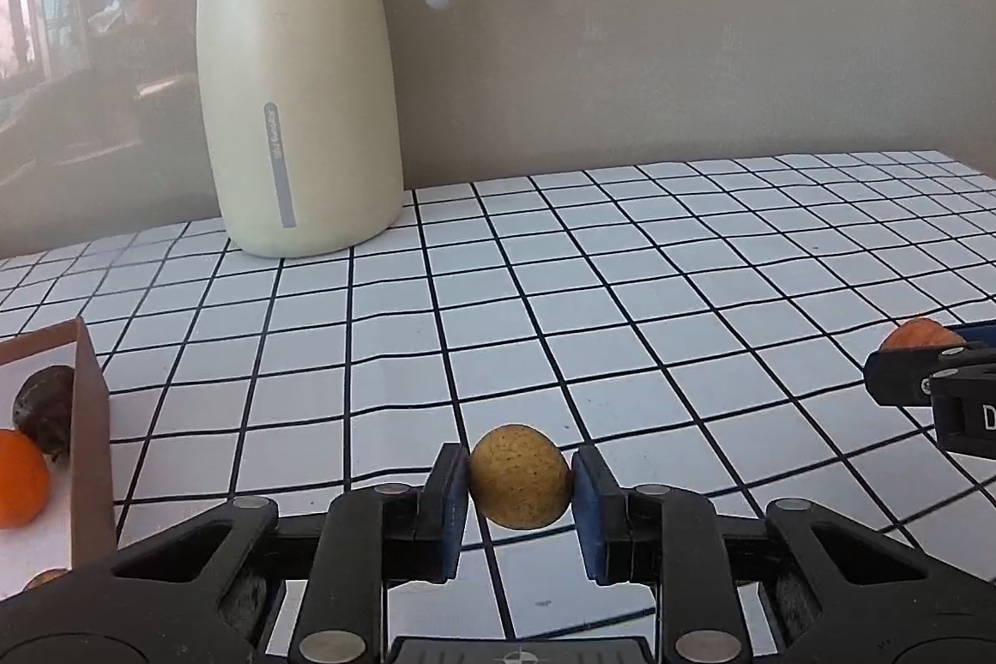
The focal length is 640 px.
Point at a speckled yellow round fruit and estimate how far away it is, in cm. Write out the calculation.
Location: (519, 475)
Opposite edges: (520, 425), (520, 529)
Apparent size = 529 - 425 = 104 px
True size ~ 2.4 cm
Distance = focal length * true size / apparent size = 640 * 2.4 / 104 = 14.8 cm
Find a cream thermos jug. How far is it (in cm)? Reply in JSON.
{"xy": [295, 65], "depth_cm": 34.2}
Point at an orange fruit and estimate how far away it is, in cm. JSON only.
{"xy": [4, 475], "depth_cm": 18.1}
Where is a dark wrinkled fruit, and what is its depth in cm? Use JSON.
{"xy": [42, 410], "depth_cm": 20.8}
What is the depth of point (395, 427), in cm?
25.7
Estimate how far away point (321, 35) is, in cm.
34.2
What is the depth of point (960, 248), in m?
0.387
